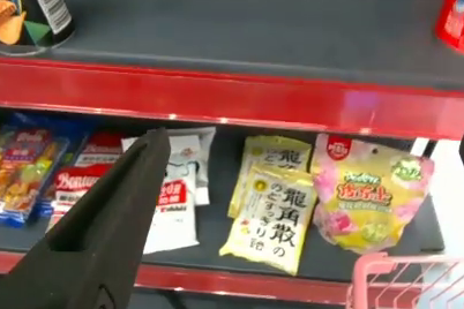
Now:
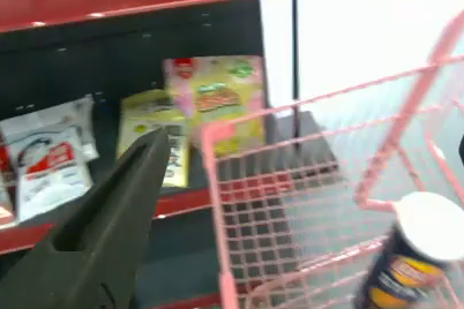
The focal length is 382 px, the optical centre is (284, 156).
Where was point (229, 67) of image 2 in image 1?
[391, 162]
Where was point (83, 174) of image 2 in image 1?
[191, 223]
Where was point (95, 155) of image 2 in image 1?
[205, 201]
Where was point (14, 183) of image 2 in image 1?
hidden
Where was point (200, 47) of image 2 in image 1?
hidden
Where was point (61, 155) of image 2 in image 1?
[174, 194]
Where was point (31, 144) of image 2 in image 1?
hidden
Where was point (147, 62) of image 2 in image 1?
hidden
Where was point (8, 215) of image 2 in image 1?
hidden
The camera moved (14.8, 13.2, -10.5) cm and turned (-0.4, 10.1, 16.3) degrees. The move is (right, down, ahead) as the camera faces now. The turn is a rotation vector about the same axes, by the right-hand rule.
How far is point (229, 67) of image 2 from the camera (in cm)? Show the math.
Match in image 1: (391, 162)
Lens distortion: small
Corrected for the turn = (391, 162) rotated by (0.4, -10.1, -16.3) degrees = (319, 139)
Shift in x = 319 − 229 = 90 px
Pixels from centre = 319 − 284 = 35 px
Depth = (focal length × move right − pixels from centre × move ahead) ÷ shift = (382 × 14.8 − 35 × (-10.5)) ÷ 90 = (5653.6 − (-367.5)) ÷ 90 = 6021.1 ÷ 90 = 66.9 cm
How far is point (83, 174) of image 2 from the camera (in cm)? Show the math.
Match in image 1: (191, 223)
Lens distortion: small
Corrected for the turn = (191, 223) rotated by (0.4, -10.1, -16.3) degrees = (141, 259)
Shift in y = 259 − 174 = 85 px
Pixels from centre = 259 − 156 = 103 px
Depth = (focal length × move down − pixels from centre × move ahead) ÷ shift = (382 × 13.2 − 103 × (-10.5)) ÷ 85 = (5042.4 − (-1081.5)) ÷ 85 = 6123.9 ÷ 85 = 72.0 cm
